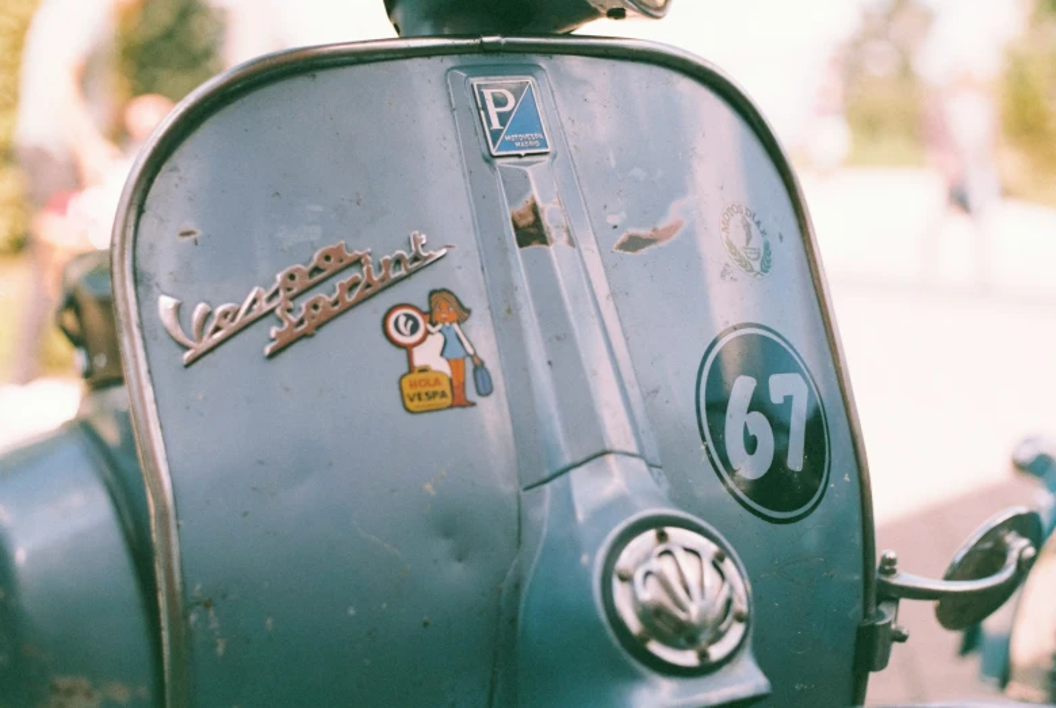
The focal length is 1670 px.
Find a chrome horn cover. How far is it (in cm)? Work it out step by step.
Position in the image: (676, 599)
Edge pixels: (624, 543), (730, 655)
Apparent size = √((730 − 624)² + (655 − 543)²) = 154 px
Actual size ≈ 9.7 cm
Depth = focal length × actual size ÷ apparent size = 1670 × 9.7 ÷ 154 = 105.2 cm
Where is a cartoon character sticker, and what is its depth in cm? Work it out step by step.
Position in the image: (435, 354)
Edge pixels: (429, 293), (450, 406)
Apparent size = √((450 − 429)² + (406 − 293)²) = 115 px
Actual size ≈ 8.0 cm
Depth = focal length × actual size ÷ apparent size = 1670 × 8.0 ÷ 115 = 116.2 cm
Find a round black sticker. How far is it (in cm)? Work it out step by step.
Position in the image: (762, 423)
Edge pixels: (734, 326), (792, 520)
Apparent size = √((792 − 734)² + (520 − 326)²) = 202 px
Actual size ≈ 14.9 cm
Depth = focal length × actual size ÷ apparent size = 1670 × 14.9 ÷ 202 = 123.2 cm
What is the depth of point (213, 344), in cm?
111.9
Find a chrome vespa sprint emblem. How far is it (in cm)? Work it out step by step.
Position in the image: (287, 291)
Edge pixels: (173, 337), (447, 248)
Apparent size = √((447 − 173)² + (337 − 248)²) = 288 px
Actual size ≈ 19.6 cm
Depth = focal length × actual size ÷ apparent size = 1670 × 19.6 ÷ 288 = 113.7 cm
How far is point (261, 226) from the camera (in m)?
1.148
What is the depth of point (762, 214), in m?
1.297
